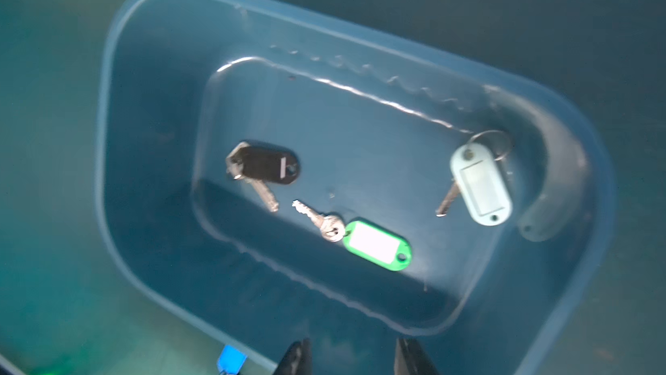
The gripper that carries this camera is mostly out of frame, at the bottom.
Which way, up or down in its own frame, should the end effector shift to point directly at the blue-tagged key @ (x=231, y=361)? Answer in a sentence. In the end effector's frame, the vertical direction toward the blue-tagged key @ (x=231, y=361) is down.
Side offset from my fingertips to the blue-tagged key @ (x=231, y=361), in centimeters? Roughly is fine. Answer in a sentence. Centering the tool tip on the blue-tagged key @ (x=231, y=361) calls for a sideways translation of 11 centimeters left.
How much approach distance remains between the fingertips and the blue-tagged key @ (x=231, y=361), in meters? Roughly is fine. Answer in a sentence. Moving straight along its axis, the tool tip reaches the level of the blue-tagged key @ (x=231, y=361) after 0.10 meters.
